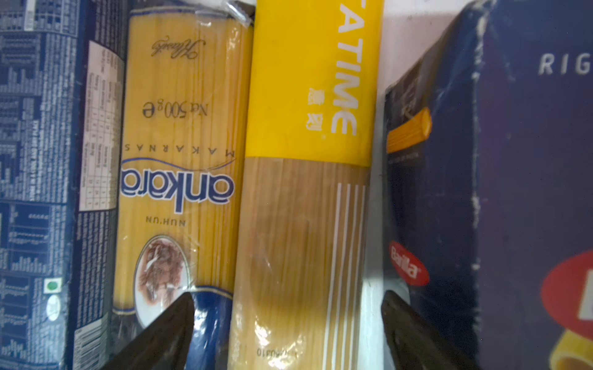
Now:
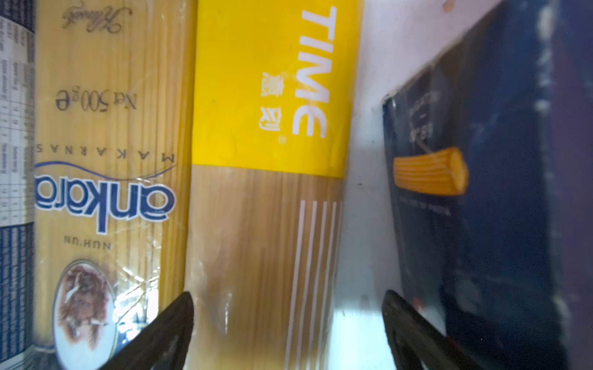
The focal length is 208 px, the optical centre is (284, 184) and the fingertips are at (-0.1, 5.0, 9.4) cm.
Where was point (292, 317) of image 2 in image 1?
[332, 278]
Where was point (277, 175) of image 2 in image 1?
[319, 164]
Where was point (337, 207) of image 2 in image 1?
[365, 190]
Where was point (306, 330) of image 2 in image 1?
[344, 290]
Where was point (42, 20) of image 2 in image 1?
[134, 50]
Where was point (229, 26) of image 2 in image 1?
[282, 54]
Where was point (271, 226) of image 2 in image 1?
[314, 203]
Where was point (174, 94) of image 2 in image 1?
[234, 104]
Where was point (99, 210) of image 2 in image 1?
[177, 194]
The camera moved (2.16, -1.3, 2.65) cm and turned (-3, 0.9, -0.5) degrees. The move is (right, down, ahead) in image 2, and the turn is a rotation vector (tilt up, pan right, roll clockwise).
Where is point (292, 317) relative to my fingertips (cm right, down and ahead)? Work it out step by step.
In image 1: (332, 278)
Lens distortion: small
Without the rotation = (332, 278) rotated by (3, -0.9, 0.5) degrees = (327, 265)
Parallax in y = 265 - 317 = -52 px
Pixels from centre = 265 - 184 = 81 px
Depth = (focal length * move down - pixels from centre * move ahead) / parallax = (208 * (-1.3) - 81 * 2.65) / (-52) = (-270.4 - 214.65) / (-52) = -485.05 / (-52) = 9.3 cm
Right of the camera ~ 0.4 cm
Down from the camera ~ 5.6 cm
Offset = (right, down, depth) - fingertips = (0.4, 5.6, 9.3) - (-0.1, 5.0, 9.4) = (0.5, 0.6, -0.1) cm
Would closing now pinch that exact spot? yes
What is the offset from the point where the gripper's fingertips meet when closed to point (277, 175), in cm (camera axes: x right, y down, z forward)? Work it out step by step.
In image 1: (319, 164)
Lens distortion: small
Without the rotation = (319, 164) rotated by (3, -0.9, 0.5) degrees = (316, 153)
Parallax in x = 316 - 277 = 39 px
Pixels from centre = 316 - 284 = 32 px
Depth = (focal length * move right - pixels from centre * move ahead) / parallax = (208 * 2.16 - 32 * 2.65) / 39 = (449.28 - 84.8) / 39 = 364.48 / 39 = 9.3 cm
Right of the camera = (x - centre x) * depth / focal length = (277 - 284) * 9.3 / 208 = -0.3 cm
Down from the camera = (y - centre y) * depth / focal length = (175 - 184) * 9.3 / 208 = -0.4 cm
Offset = (right, down, depth) - fingertips = (-0.3, -0.4, 9.3) - (-0.1, 5.0, 9.4) = (-0.2, -5.4, -0.1) cm
Would closing now pinch that exact spot? no
